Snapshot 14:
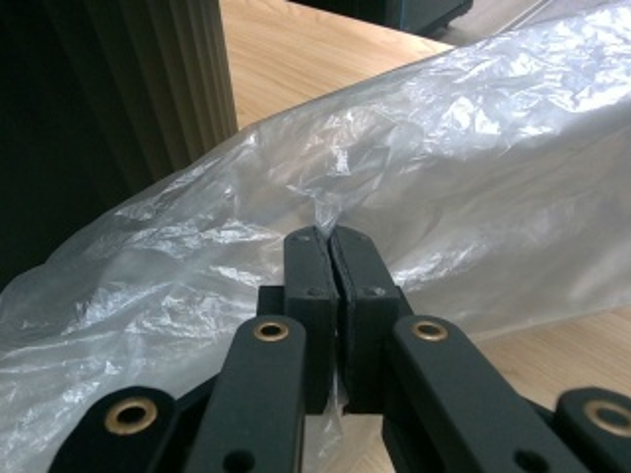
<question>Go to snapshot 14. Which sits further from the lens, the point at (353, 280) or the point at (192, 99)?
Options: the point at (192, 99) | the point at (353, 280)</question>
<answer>the point at (192, 99)</answer>
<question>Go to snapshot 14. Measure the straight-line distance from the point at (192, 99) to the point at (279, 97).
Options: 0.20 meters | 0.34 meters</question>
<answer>0.20 meters</answer>
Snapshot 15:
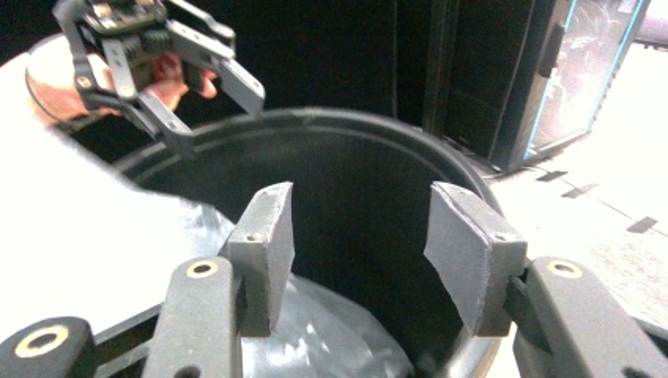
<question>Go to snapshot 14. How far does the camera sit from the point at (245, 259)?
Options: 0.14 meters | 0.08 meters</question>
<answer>0.14 meters</answer>
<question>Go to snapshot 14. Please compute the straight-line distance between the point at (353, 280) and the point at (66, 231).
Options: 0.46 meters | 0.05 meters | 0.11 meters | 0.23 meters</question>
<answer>0.11 meters</answer>
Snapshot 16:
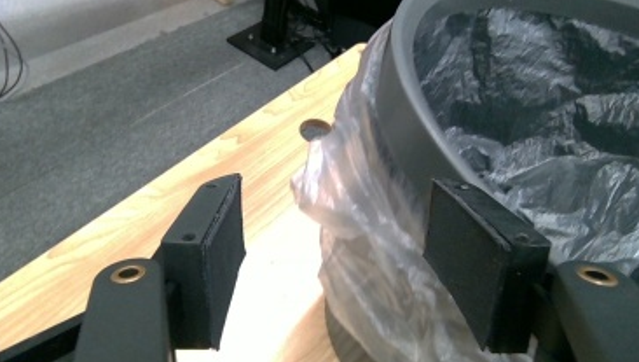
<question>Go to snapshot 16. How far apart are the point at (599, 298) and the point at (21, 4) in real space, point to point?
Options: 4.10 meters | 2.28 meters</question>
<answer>2.28 meters</answer>
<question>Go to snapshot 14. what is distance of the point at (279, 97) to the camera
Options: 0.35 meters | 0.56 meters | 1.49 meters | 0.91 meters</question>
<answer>0.35 meters</answer>
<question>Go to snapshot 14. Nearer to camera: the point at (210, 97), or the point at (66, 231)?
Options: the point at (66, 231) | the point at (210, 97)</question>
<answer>the point at (66, 231)</answer>
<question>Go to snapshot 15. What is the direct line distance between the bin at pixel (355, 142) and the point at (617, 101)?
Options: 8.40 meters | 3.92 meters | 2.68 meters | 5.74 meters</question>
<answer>2.68 meters</answer>
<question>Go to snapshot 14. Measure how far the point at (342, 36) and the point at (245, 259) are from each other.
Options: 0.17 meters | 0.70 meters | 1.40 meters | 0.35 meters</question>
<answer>0.35 meters</answer>
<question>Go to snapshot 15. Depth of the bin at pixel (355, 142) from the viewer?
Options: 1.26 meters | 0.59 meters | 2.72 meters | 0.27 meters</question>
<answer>0.27 meters</answer>
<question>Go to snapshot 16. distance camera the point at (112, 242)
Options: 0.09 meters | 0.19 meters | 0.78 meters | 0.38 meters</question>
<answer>0.38 meters</answer>
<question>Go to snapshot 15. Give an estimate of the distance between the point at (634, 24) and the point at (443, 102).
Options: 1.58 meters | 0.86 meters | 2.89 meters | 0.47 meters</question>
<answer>0.86 meters</answer>
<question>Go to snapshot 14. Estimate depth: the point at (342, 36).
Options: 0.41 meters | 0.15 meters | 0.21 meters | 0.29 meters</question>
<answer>0.41 meters</answer>
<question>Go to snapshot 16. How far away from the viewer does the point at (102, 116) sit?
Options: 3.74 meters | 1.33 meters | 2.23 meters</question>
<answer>1.33 meters</answer>
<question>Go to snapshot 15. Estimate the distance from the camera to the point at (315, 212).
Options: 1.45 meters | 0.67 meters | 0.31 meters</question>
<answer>0.31 meters</answer>
